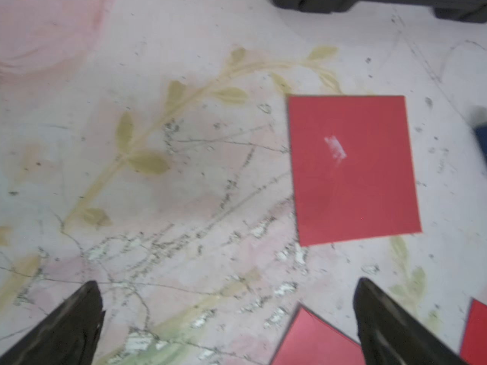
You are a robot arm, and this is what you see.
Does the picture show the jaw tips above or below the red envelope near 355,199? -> below
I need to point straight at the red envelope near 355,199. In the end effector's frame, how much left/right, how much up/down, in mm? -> right: 103, then down: 39
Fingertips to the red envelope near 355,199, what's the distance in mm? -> 153
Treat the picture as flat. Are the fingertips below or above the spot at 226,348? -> above
